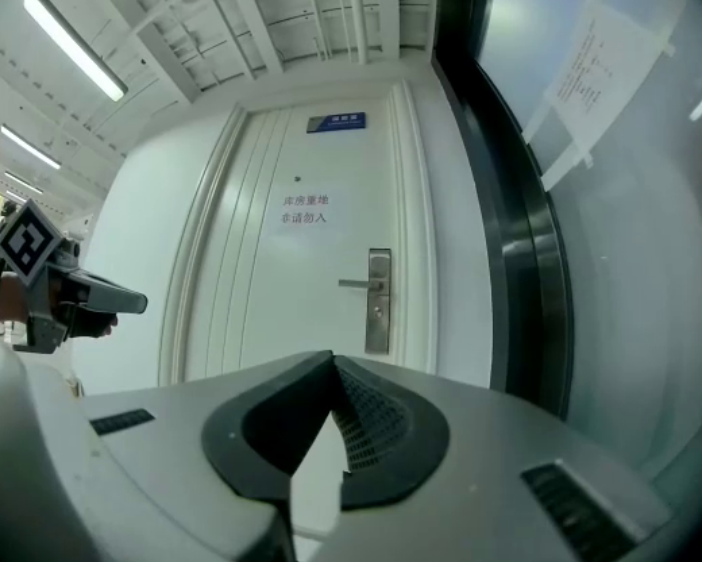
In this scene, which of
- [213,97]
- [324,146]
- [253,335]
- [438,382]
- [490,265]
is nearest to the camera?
[438,382]

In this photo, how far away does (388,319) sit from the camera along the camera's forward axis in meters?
0.630

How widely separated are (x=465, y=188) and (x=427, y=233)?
263mm

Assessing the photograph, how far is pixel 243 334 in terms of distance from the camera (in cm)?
68.0

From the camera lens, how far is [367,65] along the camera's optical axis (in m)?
0.850

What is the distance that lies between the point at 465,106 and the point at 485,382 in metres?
1.088

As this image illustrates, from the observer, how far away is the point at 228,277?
724 mm

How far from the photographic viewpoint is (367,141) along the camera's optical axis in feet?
2.518

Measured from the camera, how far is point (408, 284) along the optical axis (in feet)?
2.012

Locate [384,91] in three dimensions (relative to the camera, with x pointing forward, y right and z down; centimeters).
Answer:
(79.6, 19.0, -98.5)

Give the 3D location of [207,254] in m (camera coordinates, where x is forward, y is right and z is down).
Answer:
(0.754, -0.617, -0.099)

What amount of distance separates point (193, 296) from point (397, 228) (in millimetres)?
860

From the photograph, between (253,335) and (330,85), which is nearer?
(253,335)

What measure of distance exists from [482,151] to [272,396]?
2.984 feet

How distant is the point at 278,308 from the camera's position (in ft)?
2.240

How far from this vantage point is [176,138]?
0.920 metres

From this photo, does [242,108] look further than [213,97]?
No

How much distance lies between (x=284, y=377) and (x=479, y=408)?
7.4 centimetres

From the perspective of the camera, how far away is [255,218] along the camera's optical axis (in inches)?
29.80

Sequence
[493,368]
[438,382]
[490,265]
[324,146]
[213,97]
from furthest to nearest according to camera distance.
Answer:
1. [213,97]
2. [324,146]
3. [490,265]
4. [493,368]
5. [438,382]

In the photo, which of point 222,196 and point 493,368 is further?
point 222,196

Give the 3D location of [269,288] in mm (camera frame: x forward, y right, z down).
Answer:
(698, -291, 31)

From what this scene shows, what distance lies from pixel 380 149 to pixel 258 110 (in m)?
0.795
